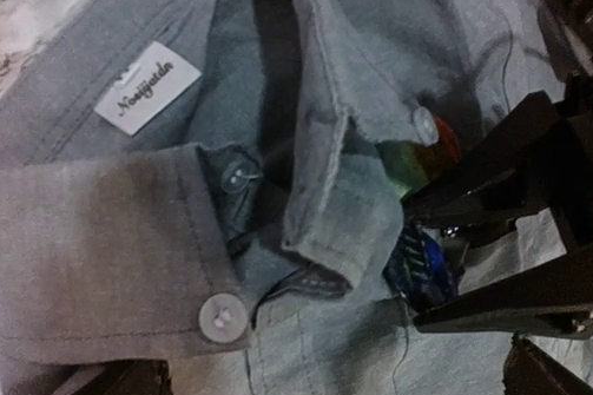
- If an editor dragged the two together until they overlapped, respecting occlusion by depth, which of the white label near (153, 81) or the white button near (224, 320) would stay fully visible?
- the white button
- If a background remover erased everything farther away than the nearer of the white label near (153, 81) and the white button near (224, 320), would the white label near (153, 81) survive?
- no
